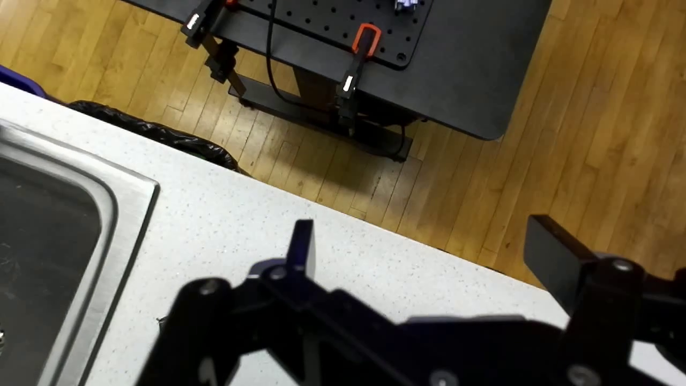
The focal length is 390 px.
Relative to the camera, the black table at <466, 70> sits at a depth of 19 in.
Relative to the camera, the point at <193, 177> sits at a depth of 18 in.
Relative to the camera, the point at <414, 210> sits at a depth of 53 in.
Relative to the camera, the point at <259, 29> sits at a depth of 19 in.
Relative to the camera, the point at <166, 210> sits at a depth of 18 in.
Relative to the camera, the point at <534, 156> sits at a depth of 54 in.
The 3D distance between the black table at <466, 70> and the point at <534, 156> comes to 40 in.
